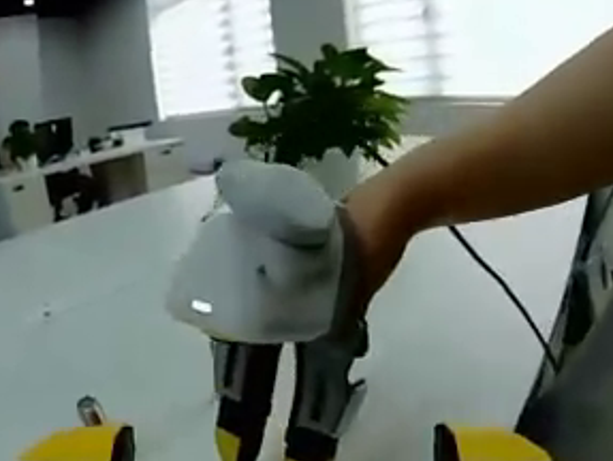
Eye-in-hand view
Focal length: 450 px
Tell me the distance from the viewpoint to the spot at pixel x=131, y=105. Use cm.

The camera is 432.2 cm from the spot at pixel x=131, y=105.

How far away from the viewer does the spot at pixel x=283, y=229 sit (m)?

I'd estimate 0.167 m.

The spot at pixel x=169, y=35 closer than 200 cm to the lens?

no

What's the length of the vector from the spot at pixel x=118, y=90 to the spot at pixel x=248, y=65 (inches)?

Close to 79.0 in.

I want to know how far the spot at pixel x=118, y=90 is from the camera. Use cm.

442.7 cm or so.

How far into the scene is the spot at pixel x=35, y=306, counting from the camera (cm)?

Around 59.7 cm.

